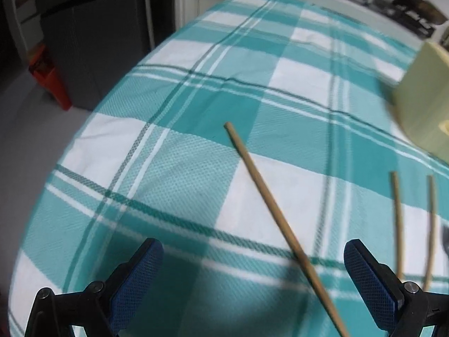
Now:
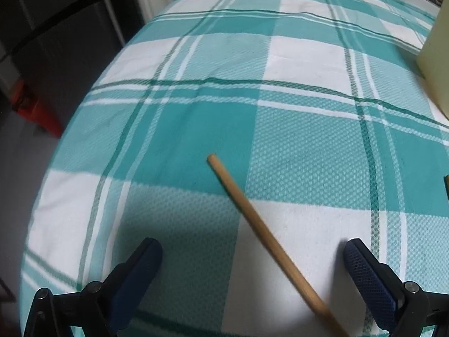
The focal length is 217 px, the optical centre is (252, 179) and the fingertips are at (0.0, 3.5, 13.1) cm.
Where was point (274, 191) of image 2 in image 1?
[263, 150]
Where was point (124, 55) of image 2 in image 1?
[167, 46]
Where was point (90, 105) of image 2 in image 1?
[138, 76]
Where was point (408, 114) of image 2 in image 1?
[369, 126]
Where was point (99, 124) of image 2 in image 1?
[147, 90]
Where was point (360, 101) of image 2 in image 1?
[332, 111]
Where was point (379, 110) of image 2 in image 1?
[345, 119]
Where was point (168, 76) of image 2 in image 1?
[202, 70]
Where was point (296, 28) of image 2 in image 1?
[300, 55]
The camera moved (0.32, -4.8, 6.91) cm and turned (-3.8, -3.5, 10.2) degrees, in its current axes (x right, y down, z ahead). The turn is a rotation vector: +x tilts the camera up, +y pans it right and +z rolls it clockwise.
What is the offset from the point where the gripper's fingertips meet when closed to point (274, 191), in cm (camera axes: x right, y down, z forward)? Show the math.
Same point in image 1: (263, 150)
Lens distortion: small
Corrected for the turn = (263, 150) rotated by (3.8, 3.5, -10.2) degrees = (270, 132)
Parallax in y = 132 - 191 = -59 px
Pixels from centre = 132 - 179 = -47 px
Depth = (focal length * move down - pixels from centre * move ahead) / parallax = (217 * (-4.8) - (-47) * 6.91) / (-59) = (-1041.6 - (-324.77)) / (-59) = -716.83 / (-59) = 12.1 cm
Right of the camera = (x - centre x) * depth / focal length = (274 - 252) * 12.1 / 217 = 1.2 cm
Down from the camera = (y - centre y) * depth / focal length = (191 - 179) * 12.1 / 217 = 0.7 cm
From the fingertips = (right, down, depth) - fingertips = (1.2, 0.7, 12.1) - (0.0, 3.5, 13.1) = (1.2, -2.8, -1.0) cm
Between the fingers? no
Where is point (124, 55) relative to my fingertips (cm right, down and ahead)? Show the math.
Same point in image 1: (167, 46)
Lens distortion: too large to triangulate
Depth ≈ 19.0 cm
Right of the camera ≈ -15.0 cm
Down from the camera ≈ -14.5 cm
From the fingertips = (right, down, depth) - fingertips = (-15.0, -14.5, 19.0) - (0.0, 3.5, 13.1) = (-15.0, -18.0, 5.9) cm
Between the fingers? no
